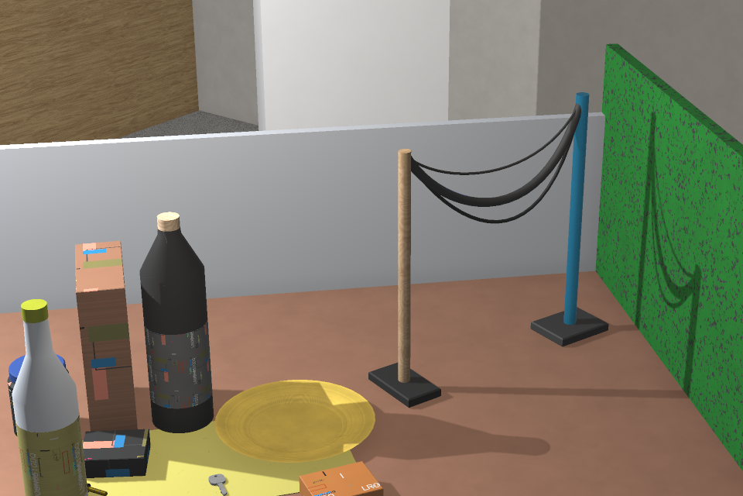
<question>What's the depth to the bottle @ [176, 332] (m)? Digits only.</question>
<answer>1.82</answer>
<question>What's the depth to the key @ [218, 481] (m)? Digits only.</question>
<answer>1.76</answer>
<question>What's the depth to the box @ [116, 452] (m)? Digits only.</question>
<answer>1.78</answer>
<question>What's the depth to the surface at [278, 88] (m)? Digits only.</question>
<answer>3.02</answer>
